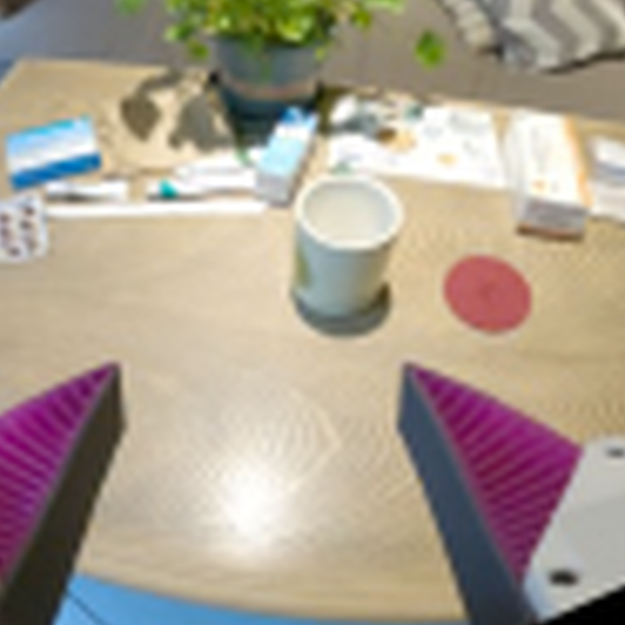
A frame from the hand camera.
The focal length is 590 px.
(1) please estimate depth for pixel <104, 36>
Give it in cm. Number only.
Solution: 107.7
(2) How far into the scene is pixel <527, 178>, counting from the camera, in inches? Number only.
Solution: 22.6
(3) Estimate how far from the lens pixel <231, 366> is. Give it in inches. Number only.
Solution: 19.1
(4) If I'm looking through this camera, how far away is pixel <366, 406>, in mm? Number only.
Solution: 473
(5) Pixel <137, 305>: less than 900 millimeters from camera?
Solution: yes
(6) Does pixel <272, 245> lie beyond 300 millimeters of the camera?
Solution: yes
